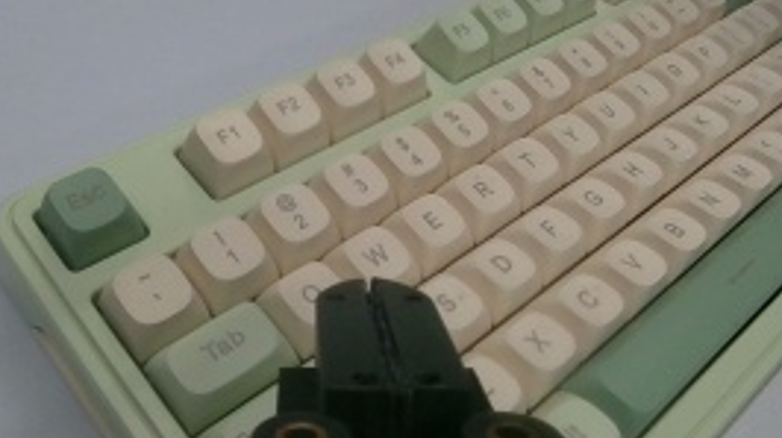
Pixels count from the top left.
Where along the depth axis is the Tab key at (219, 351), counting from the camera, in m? About 0.129 metres from the camera.
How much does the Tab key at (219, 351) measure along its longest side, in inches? Somewhere around 1.0 inches.
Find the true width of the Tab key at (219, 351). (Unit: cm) That'd be about 1.7 centimetres.
